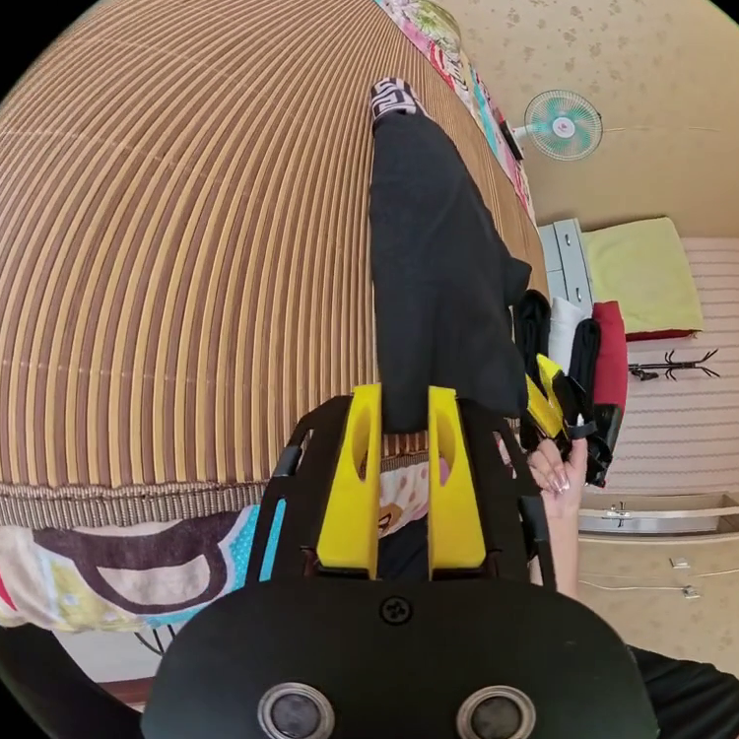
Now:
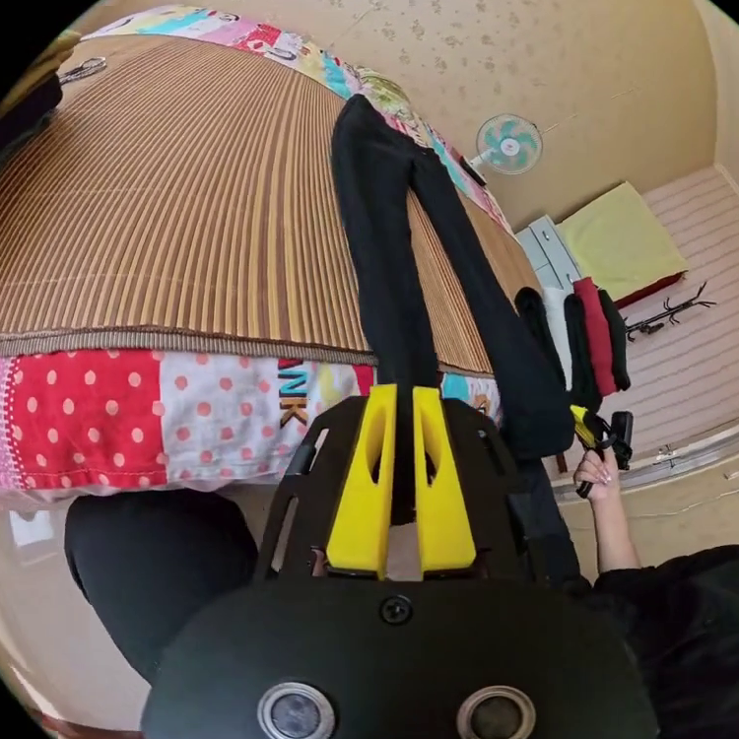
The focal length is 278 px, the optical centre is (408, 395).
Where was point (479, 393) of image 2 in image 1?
hidden
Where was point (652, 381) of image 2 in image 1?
[628, 427]
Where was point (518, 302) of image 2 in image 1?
[521, 306]
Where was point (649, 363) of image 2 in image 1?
[631, 408]
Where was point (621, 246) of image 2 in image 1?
[643, 280]
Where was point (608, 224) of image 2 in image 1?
[637, 252]
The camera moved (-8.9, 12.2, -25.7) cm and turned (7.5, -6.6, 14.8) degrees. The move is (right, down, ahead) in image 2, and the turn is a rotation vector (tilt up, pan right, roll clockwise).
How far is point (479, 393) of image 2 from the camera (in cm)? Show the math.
In image 1: hidden, so can't triangulate
Estimated depth ≈ 44.9 cm
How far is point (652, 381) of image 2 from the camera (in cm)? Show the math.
In image 1: (628, 427)
Lens distortion: too large to triangulate
Estimated depth ≈ 195.9 cm
